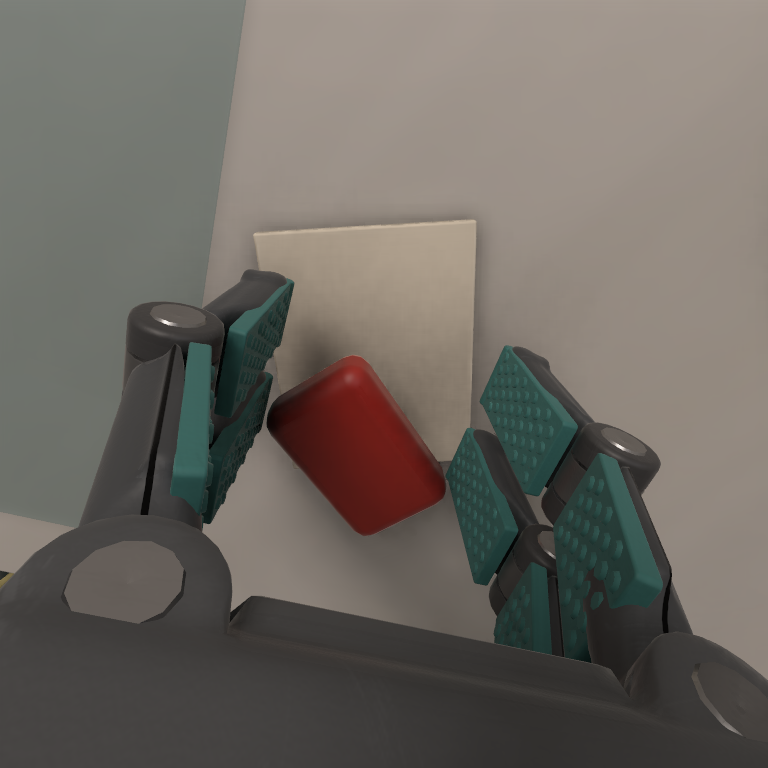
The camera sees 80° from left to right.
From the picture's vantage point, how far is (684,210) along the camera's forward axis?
0.14 m

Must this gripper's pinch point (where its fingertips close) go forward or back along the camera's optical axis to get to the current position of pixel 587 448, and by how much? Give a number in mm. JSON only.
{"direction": "back", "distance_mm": 37}

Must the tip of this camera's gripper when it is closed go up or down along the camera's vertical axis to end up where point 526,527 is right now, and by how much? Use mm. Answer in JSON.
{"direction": "down", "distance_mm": 27}

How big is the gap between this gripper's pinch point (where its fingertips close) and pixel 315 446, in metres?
0.02

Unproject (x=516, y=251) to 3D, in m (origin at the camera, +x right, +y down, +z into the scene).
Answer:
(0.043, -0.043, 0.149)

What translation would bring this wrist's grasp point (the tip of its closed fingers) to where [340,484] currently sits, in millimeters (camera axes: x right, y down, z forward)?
(-11, 22, 8)

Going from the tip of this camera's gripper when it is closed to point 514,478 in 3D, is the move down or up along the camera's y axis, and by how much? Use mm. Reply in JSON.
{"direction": "down", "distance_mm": 19}

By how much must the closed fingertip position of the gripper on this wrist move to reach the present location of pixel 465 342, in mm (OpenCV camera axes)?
(30, -22, 30)

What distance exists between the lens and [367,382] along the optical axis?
12.6 centimetres

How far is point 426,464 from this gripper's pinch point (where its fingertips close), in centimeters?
2.4

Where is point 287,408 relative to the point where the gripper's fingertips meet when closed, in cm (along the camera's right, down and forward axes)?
(-2.5, -0.1, 0.0)

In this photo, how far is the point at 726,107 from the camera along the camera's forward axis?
0.13 m

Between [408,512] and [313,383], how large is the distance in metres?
0.05

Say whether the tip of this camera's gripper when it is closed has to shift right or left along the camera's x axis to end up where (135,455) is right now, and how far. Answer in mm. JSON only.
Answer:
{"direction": "left", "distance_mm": 28}

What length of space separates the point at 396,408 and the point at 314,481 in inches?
1.30

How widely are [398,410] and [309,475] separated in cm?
3.3

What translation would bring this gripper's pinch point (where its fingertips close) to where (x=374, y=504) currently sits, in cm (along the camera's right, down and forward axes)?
(-0.1, 2.9, 1.2)

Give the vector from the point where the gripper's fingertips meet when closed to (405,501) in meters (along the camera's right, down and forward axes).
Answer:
(0.008, 0.028, 0.011)

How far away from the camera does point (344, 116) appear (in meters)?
0.13

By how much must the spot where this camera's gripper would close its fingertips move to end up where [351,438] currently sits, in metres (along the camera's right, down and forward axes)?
(-0.007, 0.008, 0.001)
